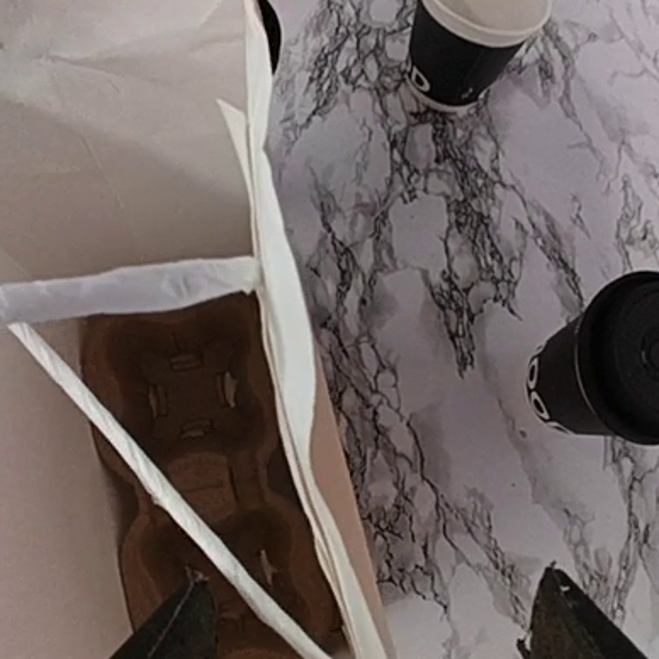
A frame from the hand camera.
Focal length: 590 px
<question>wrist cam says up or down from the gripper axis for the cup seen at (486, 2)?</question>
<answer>up</answer>
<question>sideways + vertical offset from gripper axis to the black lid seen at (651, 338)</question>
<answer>138 mm to the right, 39 mm down</answer>
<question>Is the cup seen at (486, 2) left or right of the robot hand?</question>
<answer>right</answer>
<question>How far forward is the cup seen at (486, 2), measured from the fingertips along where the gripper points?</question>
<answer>324 mm</answer>
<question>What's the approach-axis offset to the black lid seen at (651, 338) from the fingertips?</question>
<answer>169 mm</answer>
